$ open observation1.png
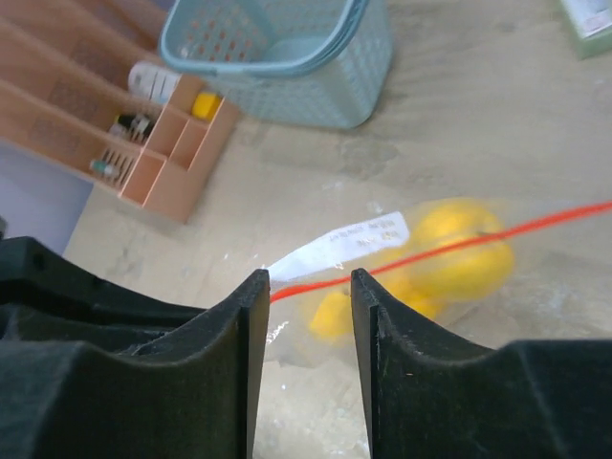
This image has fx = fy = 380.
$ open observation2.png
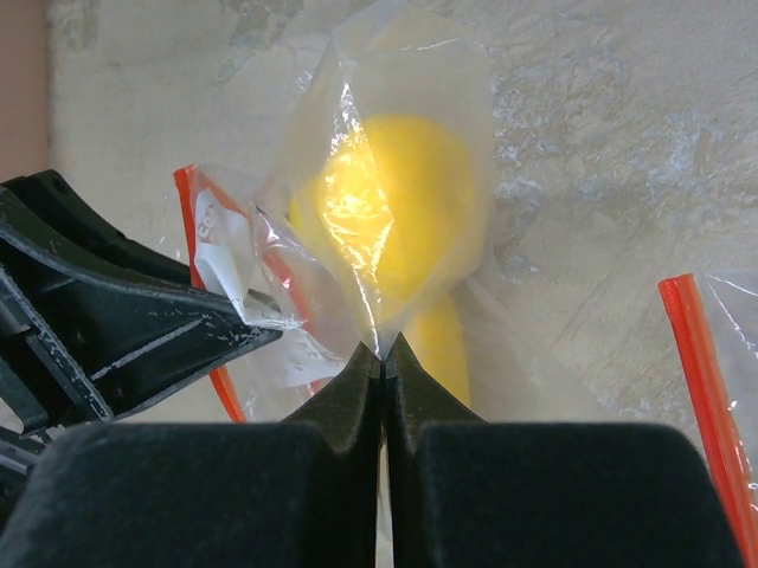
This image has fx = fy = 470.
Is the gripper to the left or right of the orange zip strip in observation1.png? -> left
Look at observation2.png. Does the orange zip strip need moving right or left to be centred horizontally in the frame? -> left
